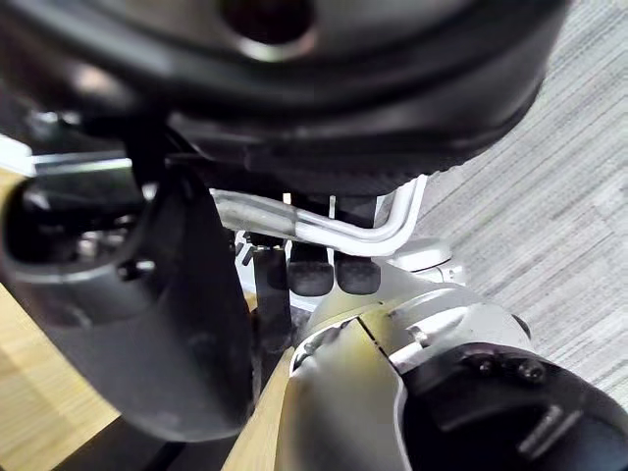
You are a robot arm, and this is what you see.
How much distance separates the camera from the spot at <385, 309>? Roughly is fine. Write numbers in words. one hundred seventy millimetres
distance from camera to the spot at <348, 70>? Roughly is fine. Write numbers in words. forty-three millimetres
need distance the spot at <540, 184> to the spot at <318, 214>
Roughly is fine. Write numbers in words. seven hundred twelve millimetres
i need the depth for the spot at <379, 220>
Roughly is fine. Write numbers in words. ninety-seven millimetres
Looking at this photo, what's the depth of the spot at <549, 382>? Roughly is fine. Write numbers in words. one hundred five millimetres
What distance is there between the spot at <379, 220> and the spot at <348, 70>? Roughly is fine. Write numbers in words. fifty-nine millimetres
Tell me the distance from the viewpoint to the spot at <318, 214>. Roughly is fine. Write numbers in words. ninety-two millimetres
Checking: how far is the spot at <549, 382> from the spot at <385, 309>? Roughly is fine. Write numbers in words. seventy-nine millimetres
